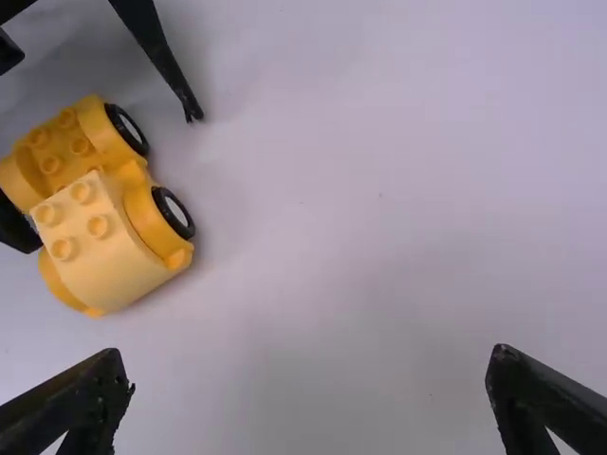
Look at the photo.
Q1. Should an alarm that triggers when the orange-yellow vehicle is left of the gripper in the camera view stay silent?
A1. No.

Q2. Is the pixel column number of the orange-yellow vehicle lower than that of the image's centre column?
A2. Yes.

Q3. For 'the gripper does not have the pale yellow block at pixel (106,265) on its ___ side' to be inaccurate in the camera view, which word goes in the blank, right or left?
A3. Left.

